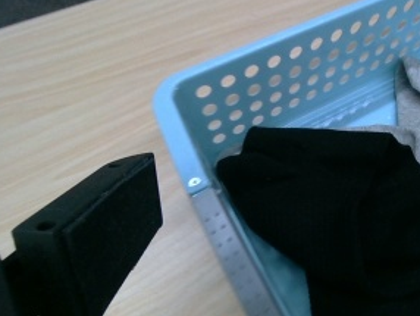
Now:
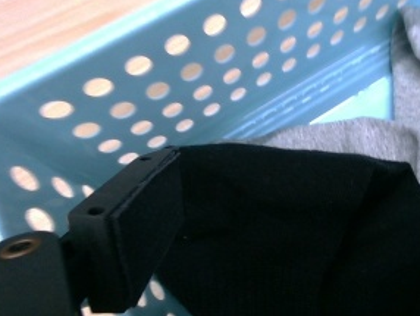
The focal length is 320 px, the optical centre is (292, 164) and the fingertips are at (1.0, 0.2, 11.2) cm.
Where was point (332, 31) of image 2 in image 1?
[357, 68]
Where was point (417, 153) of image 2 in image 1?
[415, 144]
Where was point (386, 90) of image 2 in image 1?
[392, 110]
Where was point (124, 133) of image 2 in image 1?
[225, 116]
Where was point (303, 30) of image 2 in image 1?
[340, 64]
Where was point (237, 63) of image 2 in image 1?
[299, 80]
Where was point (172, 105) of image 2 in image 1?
[257, 102]
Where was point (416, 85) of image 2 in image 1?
[413, 106]
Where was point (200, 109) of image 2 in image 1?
[270, 109]
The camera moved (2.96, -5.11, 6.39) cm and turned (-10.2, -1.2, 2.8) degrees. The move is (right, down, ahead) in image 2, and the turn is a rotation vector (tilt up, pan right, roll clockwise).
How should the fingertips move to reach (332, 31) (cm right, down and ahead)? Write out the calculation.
Match in image 1: (357, 68)
Lens distortion: small
Without the rotation = (357, 68) rotated by (10.2, 1.2, -2.8) degrees = (363, -3)
Disparity in y = -3 - 31 = -34 px
Pixels from centre = -3 - 164 = -167 px
Depth = (focal length × move down - pixels from centre × move ahead) / disparity = (320 × (-5.11) - (-167) × 6.39) / (-34) = (-1635.2 - (-1067.13)) / (-34) = -568.07 / (-34) = 16.7 cm
Right of the camera = (x - centre x) × depth / focal length = (332 - 292) × 16.7 / 320 = 2.1 cm
Down from the camera = (y - centre y) × depth / focal length = (31 - 164) × 16.7 / 320 = -6.9 cm
Offset = (right, down, depth) - fingertips = (2.1, -6.9, 16.7) - (1.0, 0.2, 11.2) = (1.1, -7.1, 5.5) cm
If I closed now, would that point be between the fingertips? no
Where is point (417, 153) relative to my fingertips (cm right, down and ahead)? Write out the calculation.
Match in image 1: (415, 144)
Lens distortion: small
Without the rotation = (415, 144) rotated by (10.2, 1.2, -2.8) degrees = (424, 79)
Disparity in y = 79 - 153 = -74 px
Pixels from centre = 79 - 164 = -85 px
Depth = (focal length × move down - pixels from centre × move ahead) / disparity = (320 × (-5.11) - (-85) × 6.39) / (-74) = (-1635.2 - (-543.15)) / (-74) = -1092.05 / (-74) = 14.8 cm
Right of the camera = (x - centre x) × depth / focal length = (417 - 292) × 14.8 / 320 = 5.8 cm
Down from the camera = (y - centre y) × depth / focal length = (153 - 164) × 14.8 / 320 = -0.5 cm
Offset = (right, down, depth) - fingertips = (5.8, -0.5, 14.8) - (1.0, 0.2, 11.2) = (4.8, -0.7, 3.6) cm
If I closed now, would that point be between the fingertips? no
